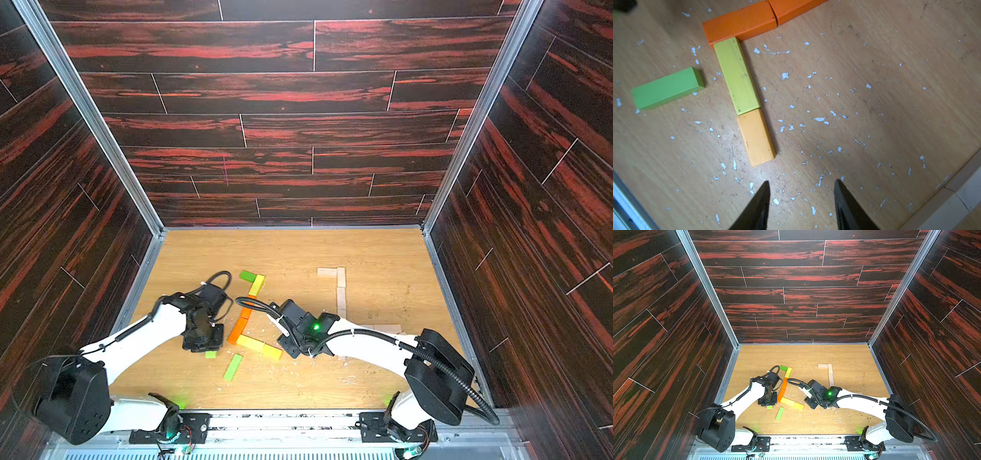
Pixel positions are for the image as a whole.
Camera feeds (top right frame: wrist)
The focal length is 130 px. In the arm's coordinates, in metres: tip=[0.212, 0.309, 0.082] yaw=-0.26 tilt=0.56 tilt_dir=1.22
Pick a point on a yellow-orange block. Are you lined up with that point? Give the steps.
Yellow-orange block: pixel (755, 137)
Spot straight below the gripper: (795, 161)
Gap right in the image ≈ -0.048 m
Gap up in the image ≈ 0.030 m
Image right, in the arm's axes = (cos(yaw), sin(yaw)) = (cos(-0.26), sin(-0.26)) = (0.966, -0.257)
Image up, in the arm's axes = (-sin(yaw), cos(yaw)) = (0.257, 0.966)
Move = gap right × image right + gap up × image up = -0.048 × (0.966, -0.257) + 0.030 × (0.257, 0.966) = (-0.039, 0.041) m
New position = tip + move = (0.212, 0.309) + (-0.039, 0.041) = (0.173, 0.350) m
Distance to move = √((-0.039)² + 0.041²) = 0.057 m
Lined up (within 0.02 m)? 0.057 ≥ 0.02, so no
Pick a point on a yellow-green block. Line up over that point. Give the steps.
Yellow-green block: pixel (736, 75)
Spot straight below the gripper: (795, 161)
Gap right in the image ≈ -0.075 m
Gap up in the image ≈ 0.100 m
Image right, in the arm's axes = (cos(yaw), sin(yaw)) = (cos(-0.26), sin(-0.26)) = (0.966, -0.257)
Image up, in the arm's axes = (-sin(yaw), cos(yaw)) = (0.257, 0.966)
Move = gap right × image right + gap up × image up = -0.075 × (0.966, -0.257) + 0.100 × (0.257, 0.966) = (-0.047, 0.116) m
New position = tip + move = (0.212, 0.309) + (-0.047, 0.116) = (0.165, 0.425) m
Distance to move = √((-0.047)² + 0.116²) = 0.125 m
Already lined up (within 0.02 m)? 0.125 ≥ 0.02, so no
